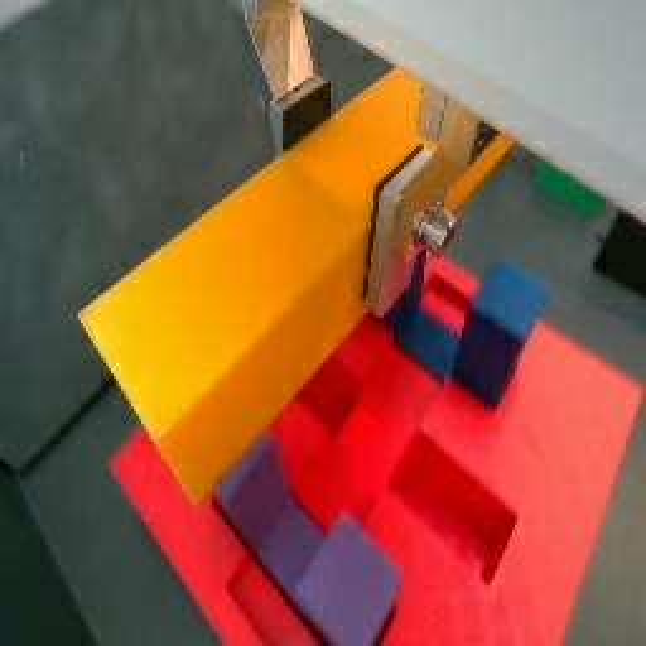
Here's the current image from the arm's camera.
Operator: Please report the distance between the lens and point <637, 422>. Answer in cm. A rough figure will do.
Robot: 28 centimetres.
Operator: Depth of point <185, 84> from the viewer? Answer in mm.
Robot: 364 millimetres.
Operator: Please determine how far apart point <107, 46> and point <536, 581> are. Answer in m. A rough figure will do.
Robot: 0.42 metres.
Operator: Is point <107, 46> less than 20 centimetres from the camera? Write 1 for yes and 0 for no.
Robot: 0
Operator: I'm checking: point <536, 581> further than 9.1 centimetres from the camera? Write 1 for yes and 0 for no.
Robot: 1
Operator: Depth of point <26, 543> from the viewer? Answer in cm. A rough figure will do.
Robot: 26 centimetres.
